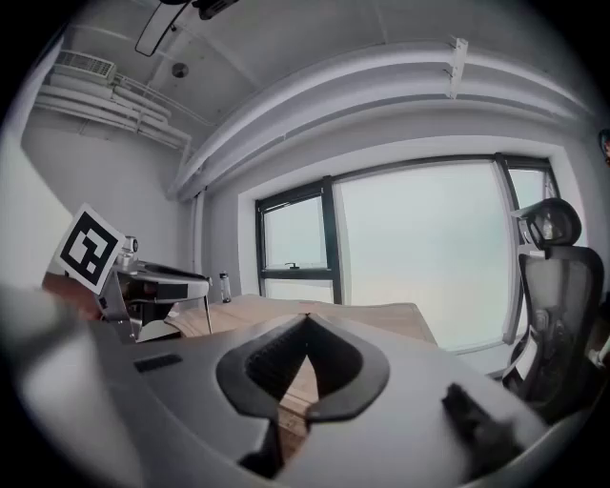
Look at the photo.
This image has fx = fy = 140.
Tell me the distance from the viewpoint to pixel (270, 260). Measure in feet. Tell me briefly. The depth is 5.5 ft.
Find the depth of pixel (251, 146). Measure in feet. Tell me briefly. 3.4 ft.
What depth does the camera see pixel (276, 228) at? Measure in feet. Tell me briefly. 5.4 ft from the camera.
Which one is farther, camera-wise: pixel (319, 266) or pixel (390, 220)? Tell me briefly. Pixel (319, 266) is more distant.
